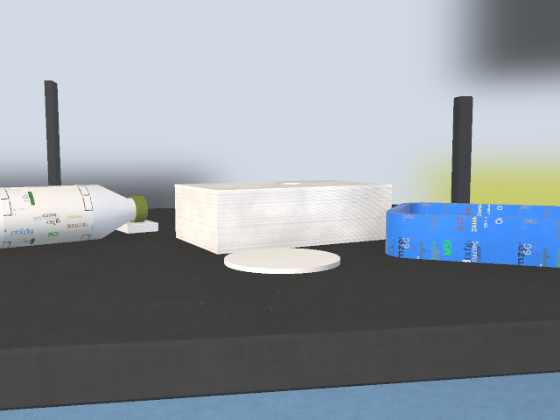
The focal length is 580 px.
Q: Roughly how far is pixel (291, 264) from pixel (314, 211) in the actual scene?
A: 12.7 centimetres
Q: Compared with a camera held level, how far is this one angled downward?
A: 6°
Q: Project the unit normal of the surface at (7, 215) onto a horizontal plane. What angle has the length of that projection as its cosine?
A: 9°
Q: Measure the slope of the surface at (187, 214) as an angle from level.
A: 90°
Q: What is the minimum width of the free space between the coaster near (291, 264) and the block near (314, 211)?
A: 1.3 centimetres
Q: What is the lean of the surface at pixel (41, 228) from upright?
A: 21°
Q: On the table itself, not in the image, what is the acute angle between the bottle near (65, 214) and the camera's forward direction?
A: 52°
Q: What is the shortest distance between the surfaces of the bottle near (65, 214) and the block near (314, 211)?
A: 3.4 centimetres
